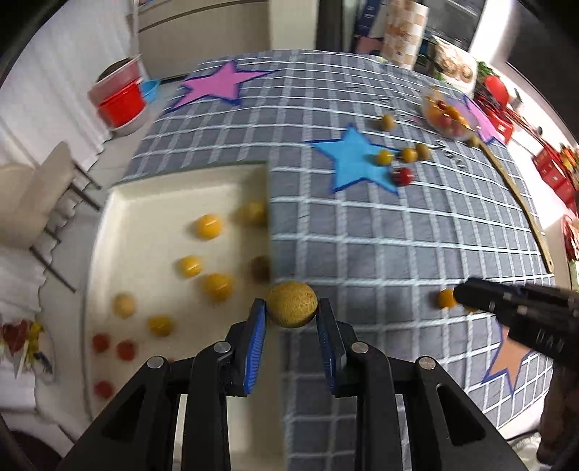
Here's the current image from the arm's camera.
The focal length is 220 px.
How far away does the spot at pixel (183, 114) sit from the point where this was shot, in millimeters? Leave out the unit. 302
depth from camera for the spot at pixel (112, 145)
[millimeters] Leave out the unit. 1075
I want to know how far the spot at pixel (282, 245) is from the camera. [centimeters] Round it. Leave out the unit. 21
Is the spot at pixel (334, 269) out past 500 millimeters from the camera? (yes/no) no
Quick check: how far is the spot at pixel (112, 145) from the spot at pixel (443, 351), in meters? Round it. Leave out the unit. 1.88
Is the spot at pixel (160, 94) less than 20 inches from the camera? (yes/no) no
